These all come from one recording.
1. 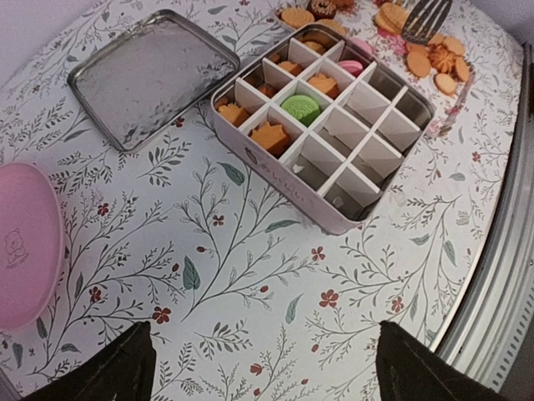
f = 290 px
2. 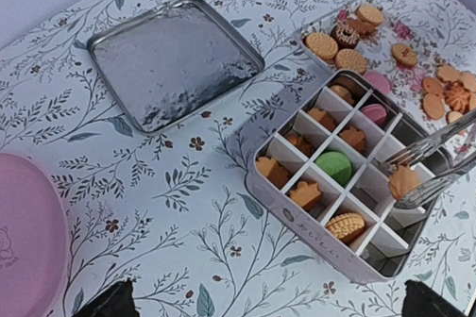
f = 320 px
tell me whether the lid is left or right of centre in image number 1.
Left.

